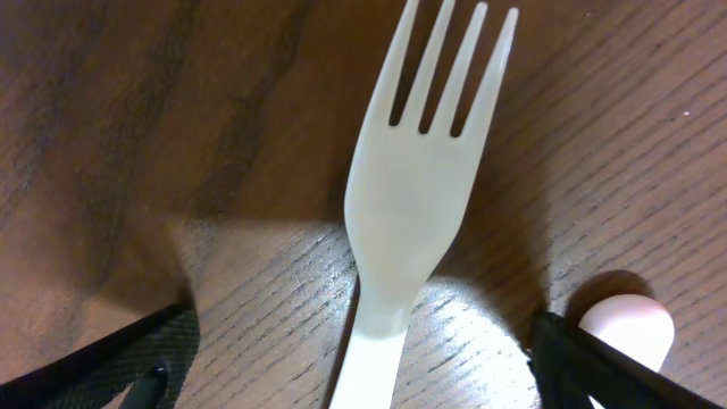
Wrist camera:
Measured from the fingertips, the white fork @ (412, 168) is 2 in away.
